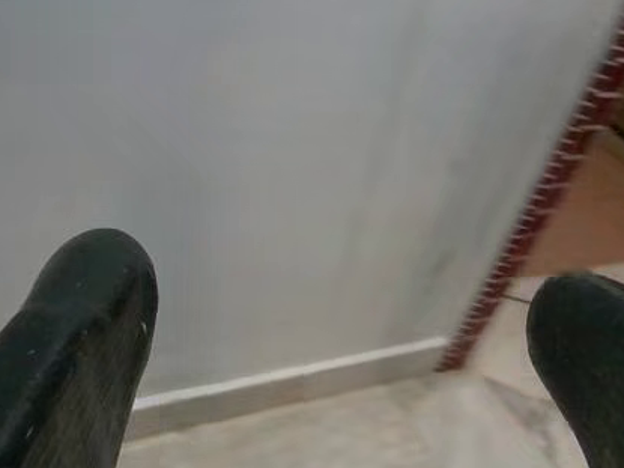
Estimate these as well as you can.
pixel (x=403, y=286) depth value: 97.3 cm
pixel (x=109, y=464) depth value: 8.1 cm
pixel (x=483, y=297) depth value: 106.6 cm
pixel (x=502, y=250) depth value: 101.0 cm
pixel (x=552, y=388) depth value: 9.7 cm
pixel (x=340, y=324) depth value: 96.5 cm
